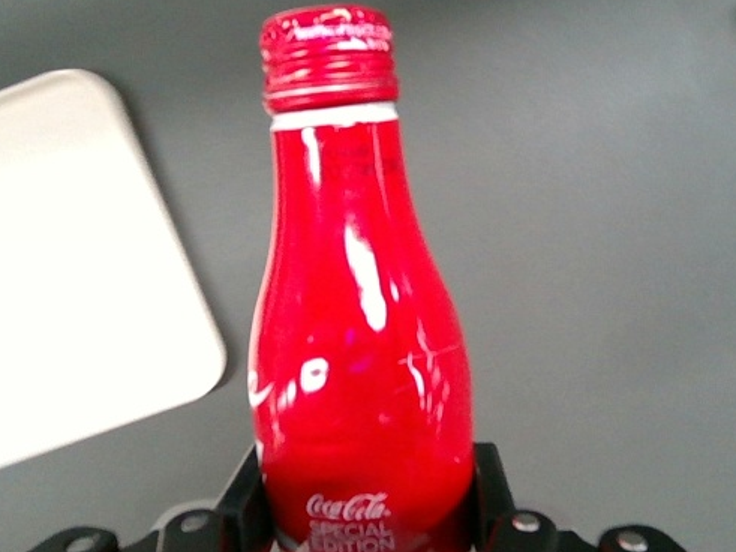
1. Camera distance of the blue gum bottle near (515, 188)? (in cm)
Not visible
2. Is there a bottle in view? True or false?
True
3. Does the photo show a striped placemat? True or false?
False
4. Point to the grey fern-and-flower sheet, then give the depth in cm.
Not in view
